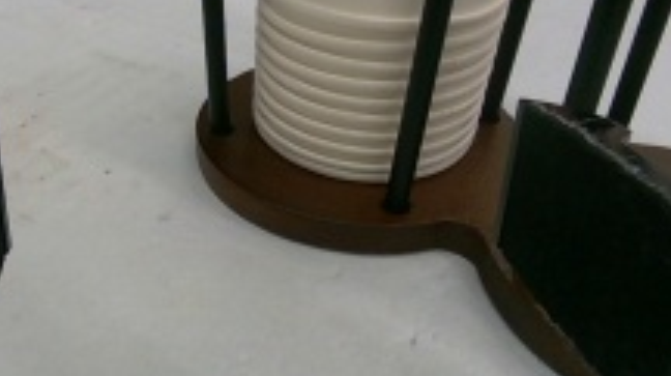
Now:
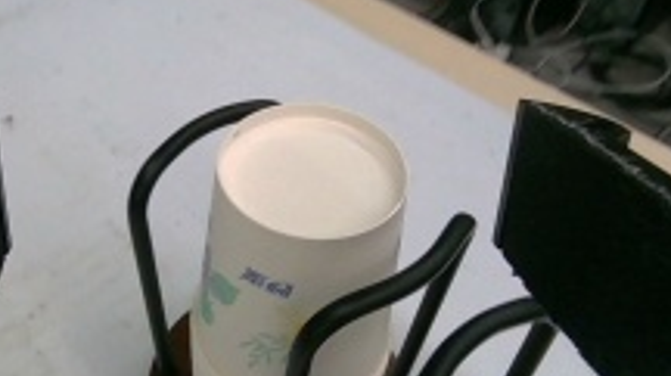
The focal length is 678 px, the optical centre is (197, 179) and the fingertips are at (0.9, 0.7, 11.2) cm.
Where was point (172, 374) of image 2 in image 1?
[229, 129]
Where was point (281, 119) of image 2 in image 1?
out of view
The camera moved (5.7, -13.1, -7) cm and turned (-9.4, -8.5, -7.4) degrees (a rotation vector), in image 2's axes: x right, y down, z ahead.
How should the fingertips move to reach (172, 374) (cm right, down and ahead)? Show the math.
In image 1: (229, 129)
Lens distortion: small
Corrected for the turn = (229, 129) rotated by (9.4, 8.5, 7.4) degrees = (347, 24)
Disparity in y = 24 − 374 = -350 px
Pixels from centre = 24 − 179 = -155 px
Depth = (focal length × move down − pixels from centre × move ahead) ÷ disparity = (678 × (-13.1) − (-155) × (-7)) ÷ (-350) = (-8881.8 − 1085) ÷ (-350) = -9966.8 ÷ (-350) = 28.5 cm
Right of the camera = (x − centre x) × depth ÷ focal length = (172 − 197) × 28.5 ÷ 678 = -1.1 cm
Down from the camera = (y − centre y) × depth ÷ focal length = (374 − 179) × 28.5 ÷ 678 = 8.2 cm
From the fingertips = (right, down, depth) − fingertips = (-1.1, 8.2, 28.5) − (0.9, 0.7, 11.2) = (-2.0, 7.5, 17.3) cm
Between the fingers? no
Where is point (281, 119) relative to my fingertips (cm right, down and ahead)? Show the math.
In image 1: out of view, so can't triangulate
Depth ≈ 20.6 cm
Right of the camera = (x − centre x) × depth ÷ focal length = (281 − 197) × 20.6 ÷ 678 = 2.6 cm
Down from the camera = (y − centre y) × depth ÷ focal length = (119 − 179) × 20.6 ÷ 678 = -1.8 cm
From the fingertips = (right, down, depth) − fingertips = (2.6, -1.8, 20.6) − (0.9, 0.7, 11.2) = (1.7, -2.5, 9.4) cm
Between the fingers? no
